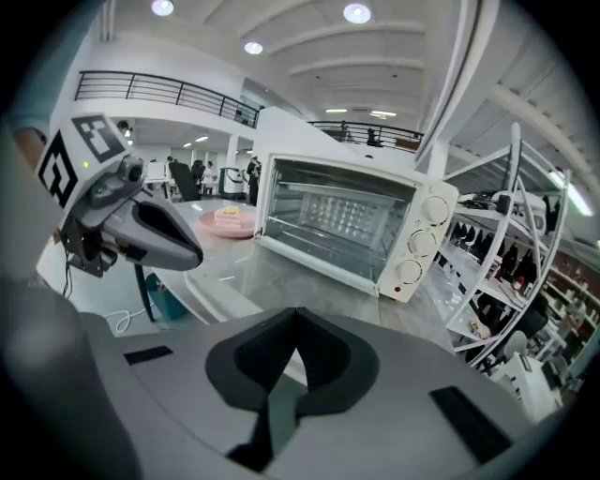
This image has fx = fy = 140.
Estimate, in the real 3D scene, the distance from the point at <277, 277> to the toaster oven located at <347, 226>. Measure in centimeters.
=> 34
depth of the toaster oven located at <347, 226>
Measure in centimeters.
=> 51
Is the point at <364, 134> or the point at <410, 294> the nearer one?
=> point at <410, 294>
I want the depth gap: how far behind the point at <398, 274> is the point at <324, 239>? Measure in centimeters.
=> 26
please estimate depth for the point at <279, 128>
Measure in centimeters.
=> 369
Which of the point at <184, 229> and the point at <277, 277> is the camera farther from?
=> point at <277, 277>
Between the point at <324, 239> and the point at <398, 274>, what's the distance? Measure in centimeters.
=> 29
